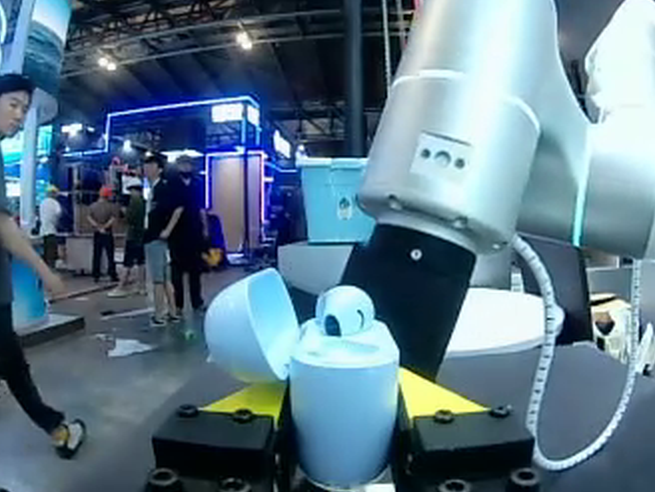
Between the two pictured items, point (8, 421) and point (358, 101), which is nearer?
point (8, 421)

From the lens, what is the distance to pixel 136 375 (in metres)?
2.189

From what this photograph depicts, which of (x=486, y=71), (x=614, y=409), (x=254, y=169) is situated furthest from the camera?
(x=254, y=169)

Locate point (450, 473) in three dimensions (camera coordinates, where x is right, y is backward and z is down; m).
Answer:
(0.024, -0.072, 0.045)

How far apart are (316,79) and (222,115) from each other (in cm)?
143.7

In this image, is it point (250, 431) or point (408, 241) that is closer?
point (250, 431)

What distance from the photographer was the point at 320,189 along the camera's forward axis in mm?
1519

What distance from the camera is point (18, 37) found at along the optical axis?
224.1 cm

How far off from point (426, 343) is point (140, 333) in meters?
3.256

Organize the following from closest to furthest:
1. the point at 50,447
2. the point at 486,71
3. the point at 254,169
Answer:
1. the point at 486,71
2. the point at 50,447
3. the point at 254,169

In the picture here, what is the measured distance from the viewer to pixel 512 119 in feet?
0.660

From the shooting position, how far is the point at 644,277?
5.642 ft

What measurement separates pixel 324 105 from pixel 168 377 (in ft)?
15.036

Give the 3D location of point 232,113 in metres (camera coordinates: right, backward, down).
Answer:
(-1.334, -5.550, -1.830)

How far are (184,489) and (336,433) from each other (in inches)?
1.48

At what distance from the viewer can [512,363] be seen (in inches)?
24.02

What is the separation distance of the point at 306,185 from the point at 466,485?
4.860ft

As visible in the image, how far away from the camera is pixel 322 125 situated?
19.078 ft

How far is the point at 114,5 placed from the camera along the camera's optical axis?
15.935 feet

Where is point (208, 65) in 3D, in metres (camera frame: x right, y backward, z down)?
(-1.804, -5.705, -2.671)

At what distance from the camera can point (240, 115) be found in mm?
5548

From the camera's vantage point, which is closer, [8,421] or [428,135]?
[428,135]

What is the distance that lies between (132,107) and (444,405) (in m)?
6.669
